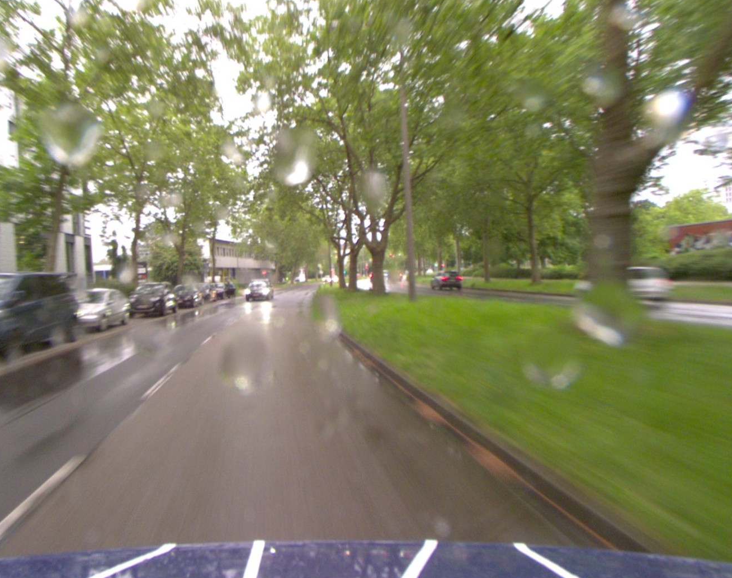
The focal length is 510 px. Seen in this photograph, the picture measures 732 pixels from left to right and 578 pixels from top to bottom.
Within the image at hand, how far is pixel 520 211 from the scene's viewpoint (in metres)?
48.9

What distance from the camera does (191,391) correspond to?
7.46 m

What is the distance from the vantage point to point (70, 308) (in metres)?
12.7

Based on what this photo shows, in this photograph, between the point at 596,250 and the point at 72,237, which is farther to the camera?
the point at 72,237

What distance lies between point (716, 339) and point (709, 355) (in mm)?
1160

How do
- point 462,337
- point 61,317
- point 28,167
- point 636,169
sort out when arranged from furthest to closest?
point 28,167 → point 61,317 → point 462,337 → point 636,169

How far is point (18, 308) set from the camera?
975 cm

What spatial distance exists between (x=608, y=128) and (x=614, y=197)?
0.98 metres

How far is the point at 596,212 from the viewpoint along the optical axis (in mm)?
8208

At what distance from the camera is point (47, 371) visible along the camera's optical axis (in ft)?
29.8

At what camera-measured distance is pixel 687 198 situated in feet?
228

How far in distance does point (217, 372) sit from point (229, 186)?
3393cm

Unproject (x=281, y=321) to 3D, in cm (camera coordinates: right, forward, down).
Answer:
(-295, 1650, 109)

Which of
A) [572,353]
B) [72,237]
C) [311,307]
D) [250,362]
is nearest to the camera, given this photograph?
[572,353]

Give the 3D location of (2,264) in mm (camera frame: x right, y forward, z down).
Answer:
(-24282, 29633, -1598)

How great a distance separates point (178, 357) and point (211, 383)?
3.31 m

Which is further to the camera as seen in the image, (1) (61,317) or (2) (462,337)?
(1) (61,317)

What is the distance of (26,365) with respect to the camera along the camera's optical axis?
9583 millimetres

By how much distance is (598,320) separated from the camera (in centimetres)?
824

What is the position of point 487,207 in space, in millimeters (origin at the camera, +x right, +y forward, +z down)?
(9305, 45491, -6796)

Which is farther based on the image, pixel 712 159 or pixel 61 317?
pixel 712 159

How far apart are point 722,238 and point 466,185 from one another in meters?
18.6

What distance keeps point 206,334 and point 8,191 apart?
942 centimetres
